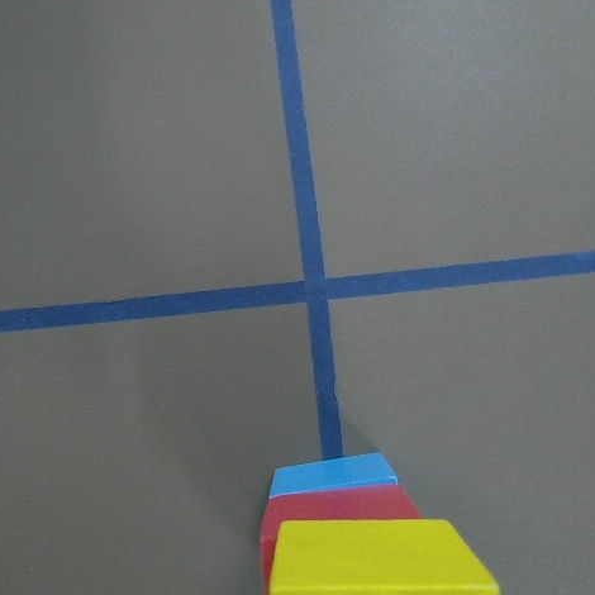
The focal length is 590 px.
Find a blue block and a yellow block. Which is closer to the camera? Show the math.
Blue block: pixel (362, 470), depth ~ 24.3 cm
Yellow block: pixel (323, 557), depth ~ 14.4 cm
Depths: 14.4 < 24.3
Closer: yellow block
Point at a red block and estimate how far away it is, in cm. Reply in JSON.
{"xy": [385, 501], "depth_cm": 20.4}
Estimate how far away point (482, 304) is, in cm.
27.3
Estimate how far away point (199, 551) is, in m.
0.268
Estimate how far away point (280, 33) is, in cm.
28.0
